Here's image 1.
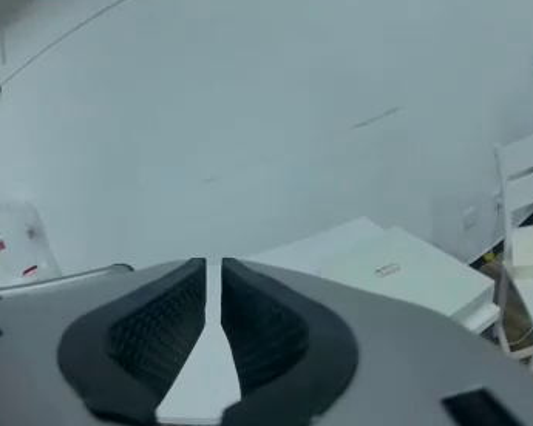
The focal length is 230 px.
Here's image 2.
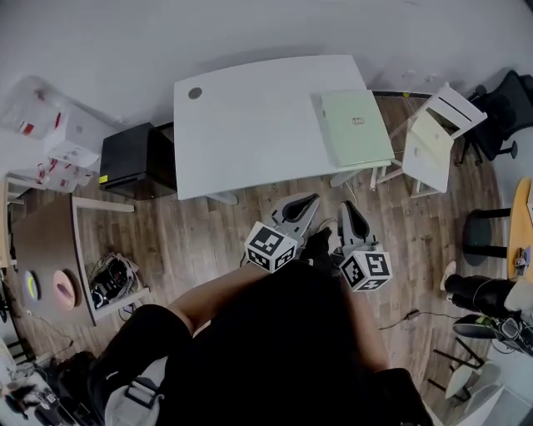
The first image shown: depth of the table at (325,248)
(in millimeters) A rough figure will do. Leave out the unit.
825
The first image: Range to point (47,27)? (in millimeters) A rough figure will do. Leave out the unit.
661
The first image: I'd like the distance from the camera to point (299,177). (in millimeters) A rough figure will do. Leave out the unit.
999
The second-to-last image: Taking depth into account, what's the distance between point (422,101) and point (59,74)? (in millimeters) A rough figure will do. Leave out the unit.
1841
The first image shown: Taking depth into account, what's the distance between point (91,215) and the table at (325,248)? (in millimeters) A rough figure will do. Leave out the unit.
1099
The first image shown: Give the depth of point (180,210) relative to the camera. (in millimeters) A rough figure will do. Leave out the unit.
1021
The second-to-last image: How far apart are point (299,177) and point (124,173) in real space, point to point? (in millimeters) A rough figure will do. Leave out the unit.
803
